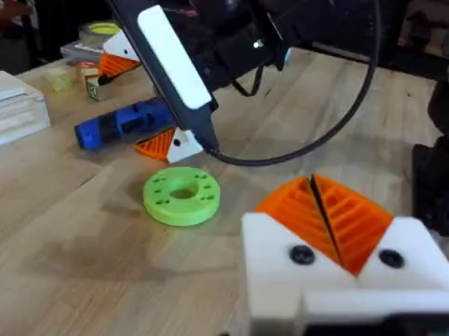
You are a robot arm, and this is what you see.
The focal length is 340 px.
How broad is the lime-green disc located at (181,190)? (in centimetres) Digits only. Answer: 8.5
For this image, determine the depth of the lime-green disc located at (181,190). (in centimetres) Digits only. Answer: 41.1
